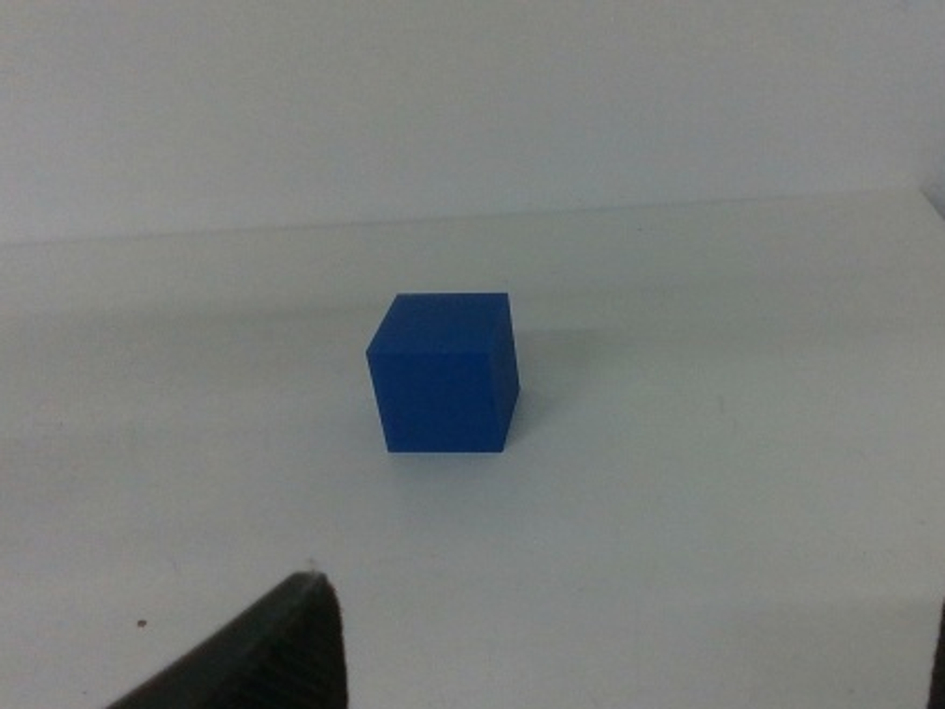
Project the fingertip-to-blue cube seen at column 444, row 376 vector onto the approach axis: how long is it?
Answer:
about 26.6 centimeters
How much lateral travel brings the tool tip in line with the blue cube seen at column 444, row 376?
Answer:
left 6.3 centimeters
